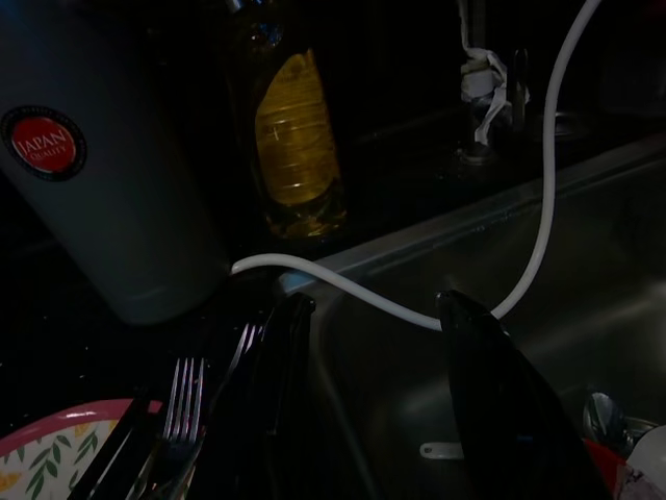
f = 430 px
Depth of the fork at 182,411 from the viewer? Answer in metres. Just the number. 0.237
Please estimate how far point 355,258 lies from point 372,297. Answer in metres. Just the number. 0.043
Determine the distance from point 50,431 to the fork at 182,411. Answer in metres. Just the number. 0.093
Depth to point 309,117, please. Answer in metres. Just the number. 0.378
